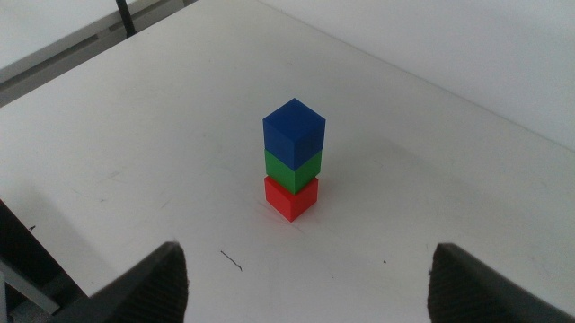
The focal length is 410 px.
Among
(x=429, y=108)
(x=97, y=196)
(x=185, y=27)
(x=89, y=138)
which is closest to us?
(x=97, y=196)

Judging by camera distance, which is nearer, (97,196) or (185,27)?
(97,196)

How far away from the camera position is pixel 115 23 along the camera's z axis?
34.45 inches

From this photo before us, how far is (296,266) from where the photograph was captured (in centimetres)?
49.5

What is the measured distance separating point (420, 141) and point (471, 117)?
11.0cm

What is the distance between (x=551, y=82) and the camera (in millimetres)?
589

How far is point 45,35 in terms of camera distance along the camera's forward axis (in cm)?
79.6

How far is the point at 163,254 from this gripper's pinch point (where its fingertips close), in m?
0.041

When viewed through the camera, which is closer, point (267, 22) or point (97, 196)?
point (97, 196)

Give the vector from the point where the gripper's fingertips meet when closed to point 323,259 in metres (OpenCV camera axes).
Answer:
(0.045, 0.086, 0.381)

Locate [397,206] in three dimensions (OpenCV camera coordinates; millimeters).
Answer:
(158, 59, 554)

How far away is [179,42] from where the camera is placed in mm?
776

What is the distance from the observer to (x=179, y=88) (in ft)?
2.279

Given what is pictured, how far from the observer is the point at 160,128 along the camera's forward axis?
63.4cm

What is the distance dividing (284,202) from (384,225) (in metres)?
0.136

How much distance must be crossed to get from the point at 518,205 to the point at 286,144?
35.4 centimetres

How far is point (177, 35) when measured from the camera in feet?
2.598

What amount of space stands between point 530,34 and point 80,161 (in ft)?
2.180

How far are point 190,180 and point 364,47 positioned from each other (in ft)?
1.399

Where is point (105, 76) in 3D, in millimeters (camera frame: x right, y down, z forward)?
(-305, -151, 708)

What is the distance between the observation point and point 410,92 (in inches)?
27.76

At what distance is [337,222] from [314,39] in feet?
1.368

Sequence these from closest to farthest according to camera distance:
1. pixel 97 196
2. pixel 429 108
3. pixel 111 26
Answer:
pixel 97 196
pixel 429 108
pixel 111 26

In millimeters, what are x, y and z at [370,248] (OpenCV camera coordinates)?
(112, 107, 513)

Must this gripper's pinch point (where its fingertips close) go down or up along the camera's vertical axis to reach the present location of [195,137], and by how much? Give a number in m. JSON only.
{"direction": "up", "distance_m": 0.072}

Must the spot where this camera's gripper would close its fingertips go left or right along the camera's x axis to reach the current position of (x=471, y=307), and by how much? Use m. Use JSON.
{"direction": "right", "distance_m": 0.037}

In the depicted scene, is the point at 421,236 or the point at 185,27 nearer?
the point at 421,236
